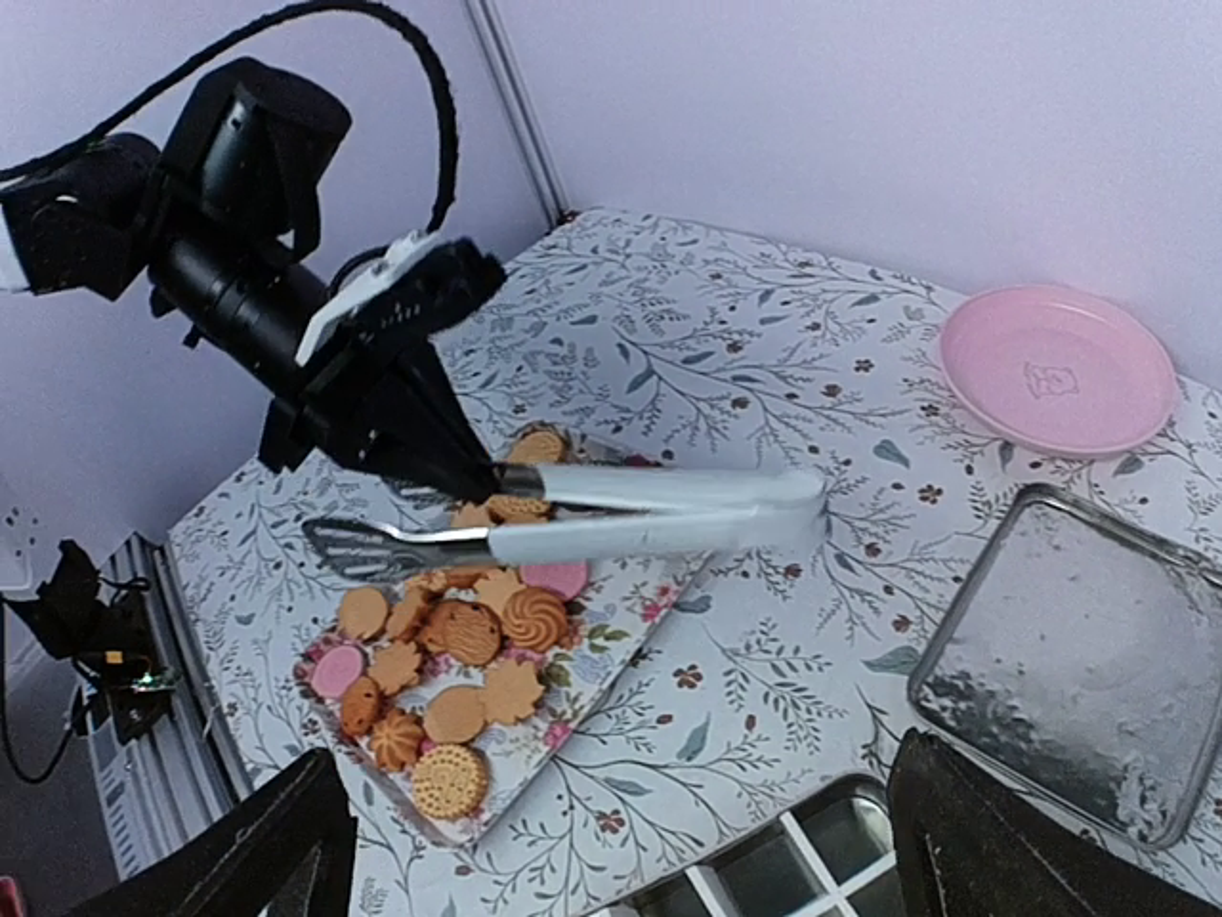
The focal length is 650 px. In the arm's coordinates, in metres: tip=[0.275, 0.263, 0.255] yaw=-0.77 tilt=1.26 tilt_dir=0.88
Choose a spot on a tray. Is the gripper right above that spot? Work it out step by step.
Tray: at (1072, 663)
Spot straight below the gripper: (757, 913)
Offset right in the image ≈ 0.196 m
Offset up in the image ≈ 0.092 m
Image right, in the arm's axes = (cos(yaw), sin(yaw)) = (cos(-0.77), sin(-0.77)) = (0.718, -0.696)
Image up, in the arm's axes = (-sin(yaw), cos(yaw)) = (0.696, 0.718)
Move = offset right × image right + offset up × image up = 0.196 × (0.718, -0.696) + 0.092 × (0.696, 0.718) = (0.205, -0.070) m
Goal = tip + move = (0.275, 0.263) + (0.205, -0.070) = (0.480, 0.193) m
Length of the move = √(0.205² + (-0.070)²) = 0.217 m
Lined up (within 0.02 m)? 0.217 ≥ 0.02, so no
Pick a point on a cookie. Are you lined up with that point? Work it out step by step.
Cookie: at (451, 774)
Spot straight below the gripper: (757, 913)
Offset right in the image ≈ -0.166 m
Offset up in the image ≈ 0.088 m
Image right, in the arm's axes = (cos(yaw), sin(yaw)) = (cos(-0.77), sin(-0.77)) = (0.718, -0.696)
Image up, in the arm's axes = (-sin(yaw), cos(yaw)) = (0.696, 0.718)
Move = offset right × image right + offset up × image up = -0.166 × (0.718, -0.696) + 0.088 × (0.696, 0.718) = (-0.058, 0.179) m
Goal = tip + move = (0.275, 0.263) + (-0.058, 0.179) = (0.217, 0.442) m
Length of the move = √((-0.058)² + 0.179²) = 0.188 m
Lined up (within 0.02 m)? 0.188 ≥ 0.02, so no
